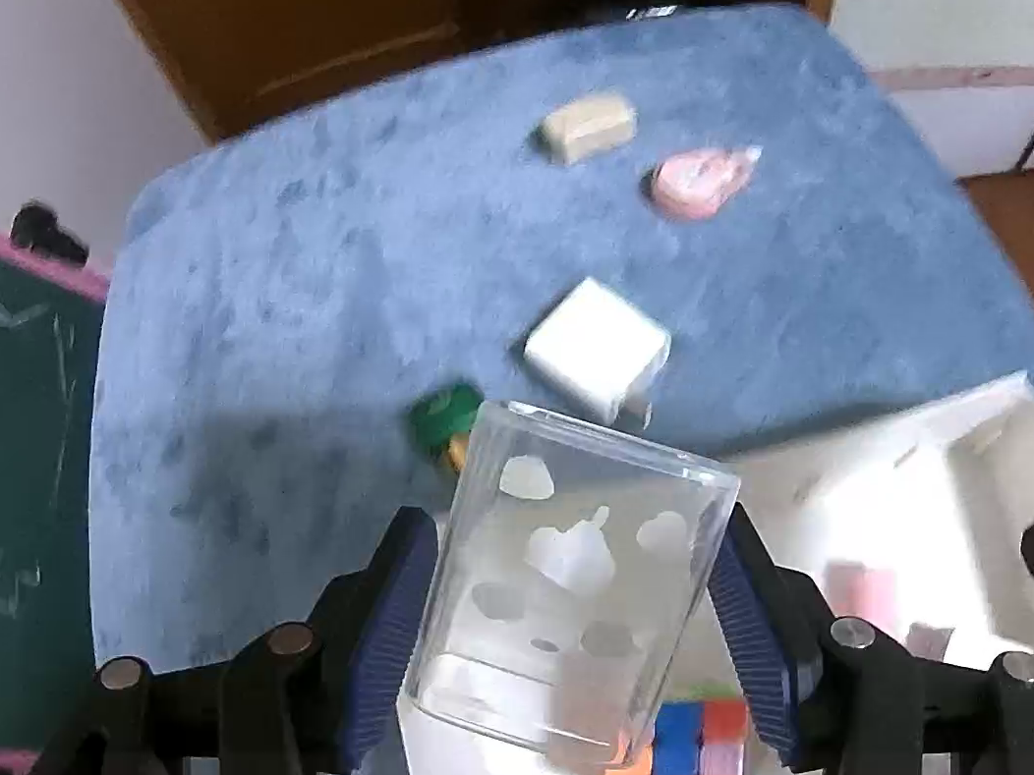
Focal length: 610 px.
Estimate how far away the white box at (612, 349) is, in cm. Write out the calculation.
Physical size: about 5.7 cm
Opposite edges: (572, 397), (643, 314)
Size in pixels = sqrt((643 - 572)^2 + (397 - 314)^2) = 109 px
Depth = focal length * physical size / size in pixels = 610 * 5.7 / 109 = 31.9 cm
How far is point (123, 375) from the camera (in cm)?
36.4
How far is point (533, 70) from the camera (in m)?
0.447
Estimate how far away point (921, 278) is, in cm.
33.2
